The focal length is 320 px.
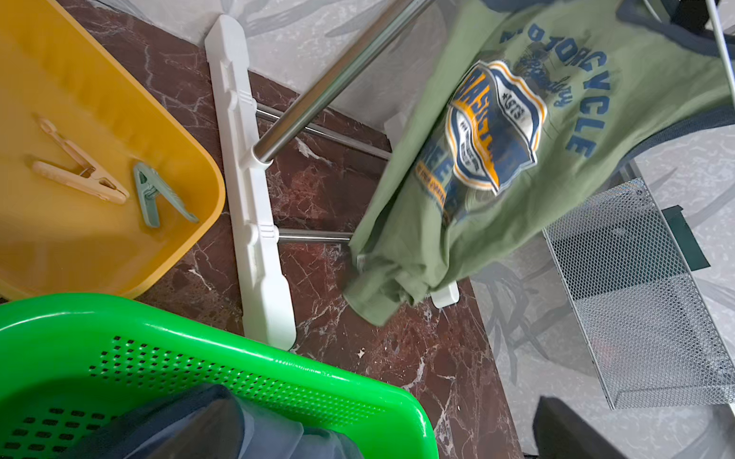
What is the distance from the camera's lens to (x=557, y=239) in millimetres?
594

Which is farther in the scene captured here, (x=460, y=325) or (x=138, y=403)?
(x=460, y=325)

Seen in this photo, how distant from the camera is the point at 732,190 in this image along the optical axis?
51.7cm

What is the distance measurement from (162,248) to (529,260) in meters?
0.718

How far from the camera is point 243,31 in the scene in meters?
0.447

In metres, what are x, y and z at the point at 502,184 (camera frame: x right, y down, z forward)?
(0.157, -0.048, 0.361)

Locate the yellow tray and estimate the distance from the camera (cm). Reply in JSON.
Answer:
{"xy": [6, 51], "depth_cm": 27.4}

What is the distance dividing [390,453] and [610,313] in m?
0.471

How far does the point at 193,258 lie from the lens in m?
0.324

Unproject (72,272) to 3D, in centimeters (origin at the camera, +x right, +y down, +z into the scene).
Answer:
(-22.2, 3.1, 25.4)

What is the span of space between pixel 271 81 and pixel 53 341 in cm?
41.1

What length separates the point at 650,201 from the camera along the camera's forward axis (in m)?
0.504

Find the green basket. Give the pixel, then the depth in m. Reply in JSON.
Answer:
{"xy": [56, 316], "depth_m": 0.173}

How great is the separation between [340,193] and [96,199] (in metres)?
0.300

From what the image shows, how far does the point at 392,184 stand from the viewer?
0.388 m

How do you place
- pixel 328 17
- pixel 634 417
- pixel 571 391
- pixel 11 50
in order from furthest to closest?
pixel 571 391 → pixel 634 417 → pixel 328 17 → pixel 11 50

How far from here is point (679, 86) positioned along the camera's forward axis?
292 mm

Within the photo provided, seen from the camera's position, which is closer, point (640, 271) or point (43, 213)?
point (43, 213)

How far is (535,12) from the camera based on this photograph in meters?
0.340
